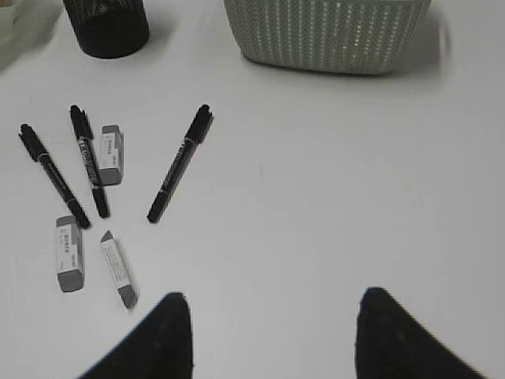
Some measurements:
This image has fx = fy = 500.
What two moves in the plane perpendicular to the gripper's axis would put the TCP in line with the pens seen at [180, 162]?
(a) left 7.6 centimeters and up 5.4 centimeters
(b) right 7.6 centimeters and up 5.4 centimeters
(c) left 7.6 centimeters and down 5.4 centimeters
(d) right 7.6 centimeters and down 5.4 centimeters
c
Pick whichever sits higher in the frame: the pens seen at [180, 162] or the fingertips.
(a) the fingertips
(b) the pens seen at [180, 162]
b
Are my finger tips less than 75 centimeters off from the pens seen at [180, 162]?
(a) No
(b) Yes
b
